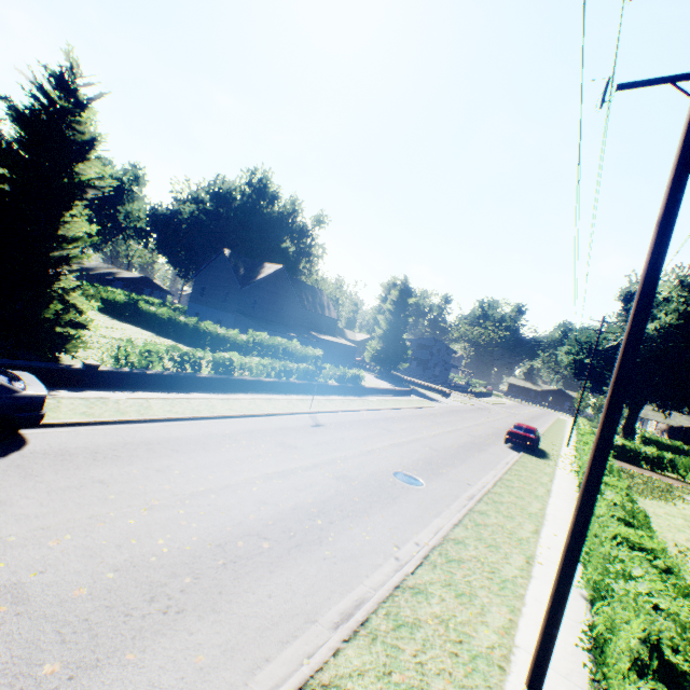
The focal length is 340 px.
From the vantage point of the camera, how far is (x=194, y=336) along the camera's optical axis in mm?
31625

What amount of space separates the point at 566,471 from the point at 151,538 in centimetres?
2204

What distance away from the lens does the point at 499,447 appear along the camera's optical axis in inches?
885

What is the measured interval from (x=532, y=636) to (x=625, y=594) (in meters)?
1.85

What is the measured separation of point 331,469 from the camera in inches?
443

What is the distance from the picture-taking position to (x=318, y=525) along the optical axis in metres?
7.80

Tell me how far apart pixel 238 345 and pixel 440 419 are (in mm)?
17668

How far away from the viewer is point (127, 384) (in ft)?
44.9

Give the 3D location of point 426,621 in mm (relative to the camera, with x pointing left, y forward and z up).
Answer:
(-1335, 5660, -4537)

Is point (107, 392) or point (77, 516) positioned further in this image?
point (107, 392)

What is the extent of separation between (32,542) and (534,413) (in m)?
71.4

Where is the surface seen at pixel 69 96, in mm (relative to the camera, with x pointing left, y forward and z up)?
(9151, 11461, 8255)

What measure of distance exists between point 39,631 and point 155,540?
1.96 meters

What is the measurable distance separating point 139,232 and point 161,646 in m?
62.5

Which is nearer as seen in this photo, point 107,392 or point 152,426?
point 152,426

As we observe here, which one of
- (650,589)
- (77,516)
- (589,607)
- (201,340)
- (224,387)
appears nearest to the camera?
(650,589)

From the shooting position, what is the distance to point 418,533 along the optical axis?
8.70 meters

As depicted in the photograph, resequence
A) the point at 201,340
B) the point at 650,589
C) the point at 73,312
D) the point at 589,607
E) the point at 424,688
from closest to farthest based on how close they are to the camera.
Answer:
the point at 424,688 < the point at 650,589 < the point at 589,607 < the point at 73,312 < the point at 201,340

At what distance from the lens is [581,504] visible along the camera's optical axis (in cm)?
484

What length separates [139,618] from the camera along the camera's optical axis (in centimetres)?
452

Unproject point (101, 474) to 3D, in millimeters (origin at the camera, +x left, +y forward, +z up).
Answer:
(5277, 7488, -2820)

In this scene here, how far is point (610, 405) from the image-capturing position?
4.81m
